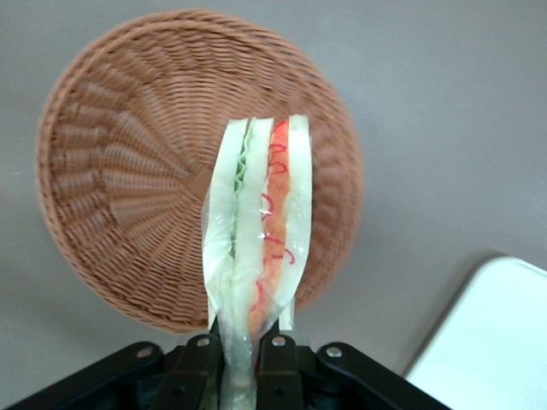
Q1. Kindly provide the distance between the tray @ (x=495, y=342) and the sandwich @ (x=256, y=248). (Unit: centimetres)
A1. 37.0

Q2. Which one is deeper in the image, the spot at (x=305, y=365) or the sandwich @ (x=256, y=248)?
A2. sandwich @ (x=256, y=248)

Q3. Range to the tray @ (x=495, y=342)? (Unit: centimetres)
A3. 37.3

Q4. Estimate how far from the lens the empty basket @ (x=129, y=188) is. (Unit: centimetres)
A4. 34.1

